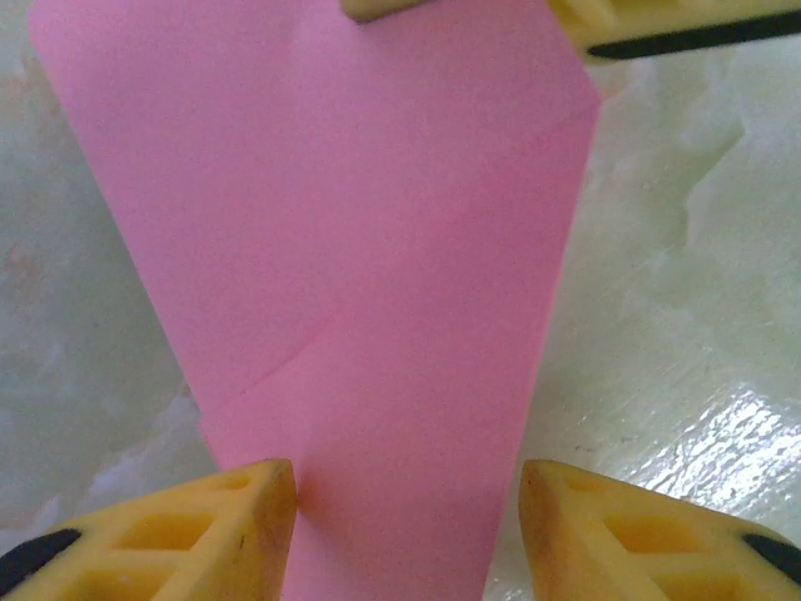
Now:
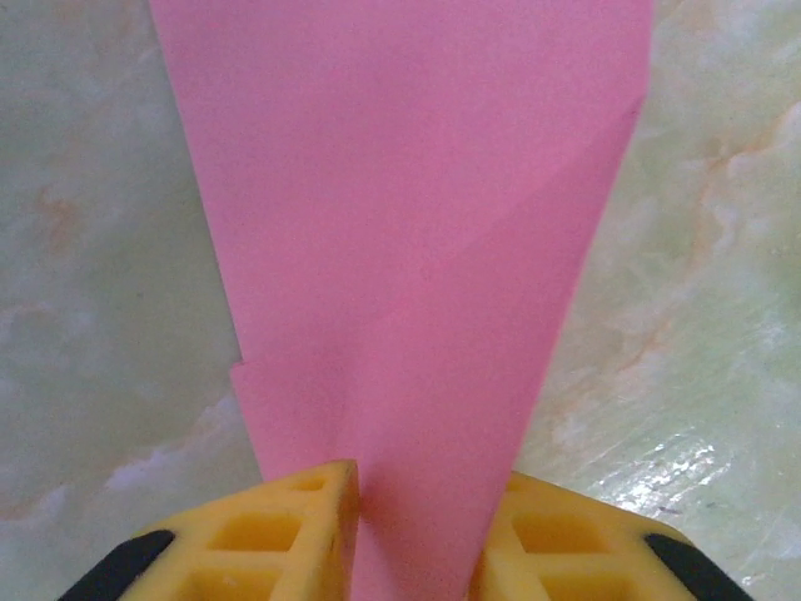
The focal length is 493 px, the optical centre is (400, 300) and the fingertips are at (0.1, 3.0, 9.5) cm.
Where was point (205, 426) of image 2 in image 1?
[161, 428]
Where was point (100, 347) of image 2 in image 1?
[70, 373]
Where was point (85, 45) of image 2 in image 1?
[25, 129]
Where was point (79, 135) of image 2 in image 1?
[33, 200]
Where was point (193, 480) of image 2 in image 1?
[156, 478]
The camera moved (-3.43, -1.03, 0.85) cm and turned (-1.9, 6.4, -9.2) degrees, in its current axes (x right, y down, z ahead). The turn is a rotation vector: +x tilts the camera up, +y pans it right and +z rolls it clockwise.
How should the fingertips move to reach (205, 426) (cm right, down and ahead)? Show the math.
Same point in image 1: (161, 428)
Lens distortion: small
Corrected for the turn = (161, 428) rotated by (1.9, -6.4, 9.2) degrees = (73, 372)
Disparity in x = 73 − 205 = -132 px
Pixels from centre = 73 − 400 = -327 px
Depth = (focal length × move right − pixels from centre × move ahead) / disparity = (493 × (-3.43) − (-327) × 0.85) / (-132) = (-1690.99 − (-277.95)) / (-132) = -1413.04 / (-132) = 10.7 cm
Right of the camera = (x − centre x) × depth / focal length = (205 − 400) × 10.7 / 493 = -4.2 cm
Down from the camera = (y − centre y) × depth / focal length = (426 − 300) × 10.7 / 493 = 2.7 cm
From the fingertips = (right, down, depth) − fingertips = (-4.2, 2.7, 10.7) − (0.1, 3.0, 9.5) = (-4.3, -0.3, 1.2) cm
Would the fingertips close on that exact spot? maybe
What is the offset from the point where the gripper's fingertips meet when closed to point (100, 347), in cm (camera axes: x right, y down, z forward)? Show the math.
Same point in image 1: (70, 373)
Lens distortion: small
Corrected for the turn = (70, 373) rotated by (1.9, -6.4, 9.2) degrees = (-22, 299)
Disparity in x = -22 − 100 = -122 px
Pixels from centre = -22 − 400 = -422 px
Depth = (focal length × move right − pixels from centre × move ahead) / disparity = (493 × (-3.43) − (-422) × 0.85) / (-122) = (-1690.99 − (-358.7)) / (-122) = -1332.29 / (-122) = 10.9 cm
Right of the camera = (x − centre x) × depth / focal length = (100 − 400) × 10.9 / 493 = -6.6 cm
Down from the camera = (y − centre y) × depth / focal length = (347 − 300) × 10.9 / 493 = 1.0 cm
From the fingertips = (right, down, depth) − fingertips = (-6.6, 1.0, 10.9) − (0.1, 3.0, 9.5) = (-6.7, -2.0, 1.4) cm
Would the fingertips close on that exact spot? no
